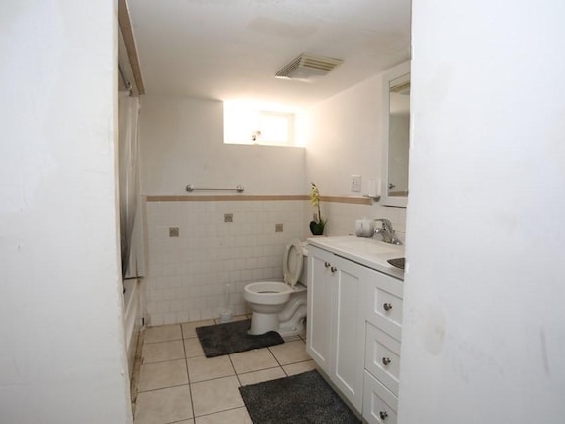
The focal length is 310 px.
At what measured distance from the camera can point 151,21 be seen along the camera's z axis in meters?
1.49

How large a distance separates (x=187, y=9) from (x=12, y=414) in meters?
1.60

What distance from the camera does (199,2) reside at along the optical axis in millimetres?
1346

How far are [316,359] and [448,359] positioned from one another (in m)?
1.48

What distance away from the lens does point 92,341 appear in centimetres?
86

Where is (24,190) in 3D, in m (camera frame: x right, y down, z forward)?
(-0.67, -0.06, 0.80)

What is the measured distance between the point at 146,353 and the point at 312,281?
1421 millimetres

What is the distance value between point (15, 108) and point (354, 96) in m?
2.22

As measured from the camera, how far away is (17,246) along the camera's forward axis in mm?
800

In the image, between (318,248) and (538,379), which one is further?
(318,248)

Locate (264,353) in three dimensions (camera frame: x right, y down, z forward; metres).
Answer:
(-0.14, 1.11, 2.43)

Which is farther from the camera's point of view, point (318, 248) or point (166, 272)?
point (166, 272)

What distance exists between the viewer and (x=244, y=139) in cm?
328

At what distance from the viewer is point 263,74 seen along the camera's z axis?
2.25m

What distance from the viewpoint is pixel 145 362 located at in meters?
2.27

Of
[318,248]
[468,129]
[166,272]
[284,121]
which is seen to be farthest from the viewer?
[284,121]

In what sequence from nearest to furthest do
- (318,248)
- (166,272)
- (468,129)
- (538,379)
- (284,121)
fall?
(538,379) < (468,129) < (318,248) < (166,272) < (284,121)

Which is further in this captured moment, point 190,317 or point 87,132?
point 190,317

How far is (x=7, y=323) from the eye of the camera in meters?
0.81

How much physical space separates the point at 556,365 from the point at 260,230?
8.89ft

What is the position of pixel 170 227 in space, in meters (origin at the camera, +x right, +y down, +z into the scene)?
(-1.05, 0.15, 2.89)

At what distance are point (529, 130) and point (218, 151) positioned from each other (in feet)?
8.78

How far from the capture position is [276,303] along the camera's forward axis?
2.59m
